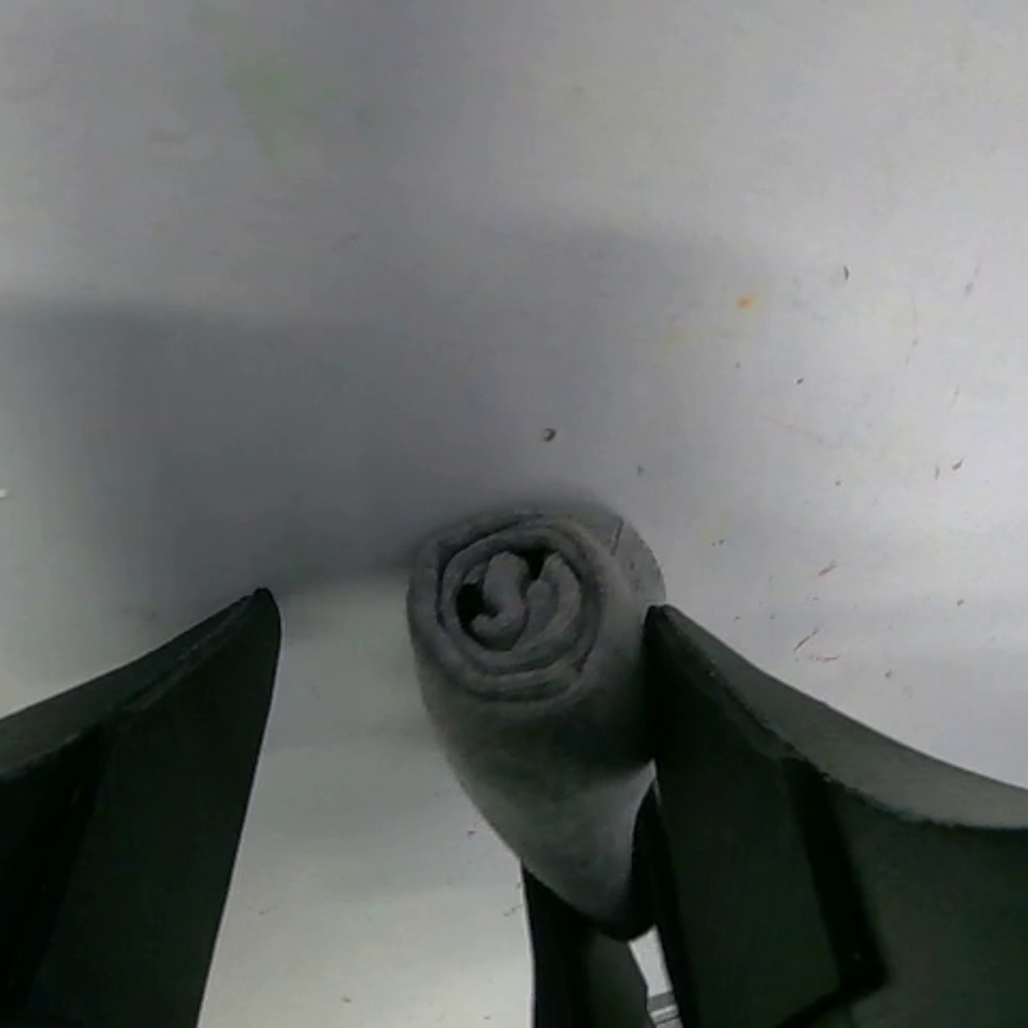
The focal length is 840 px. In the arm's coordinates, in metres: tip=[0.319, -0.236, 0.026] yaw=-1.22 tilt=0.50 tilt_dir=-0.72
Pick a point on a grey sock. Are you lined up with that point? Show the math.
Grey sock: pixel (527, 643)
Spot straight below the gripper: (458, 619)
Gap right in the image: about 0.008 m
Gap up in the image: about 0.000 m
Image right, in the arm's axes = (cos(yaw), sin(yaw)) = (cos(-1.22), sin(-1.22)) = (0.344, -0.939)
Image up, in the arm's axes = (-sin(yaw), cos(yaw)) = (0.939, 0.344)
Move = gap right * image right + gap up * image up = 0.008 * (0.344, -0.939) + 0.000 * (0.939, 0.344) = (0.003, -0.008) m
Goal = tip + move = (0.319, -0.236) + (0.003, -0.008) = (0.322, -0.244) m
Distance to move = sqrt(0.003^2 + (-0.008)^2) = 0.009 m
Lined up (within 0.02 m)? 0.009 < 0.02, so yes
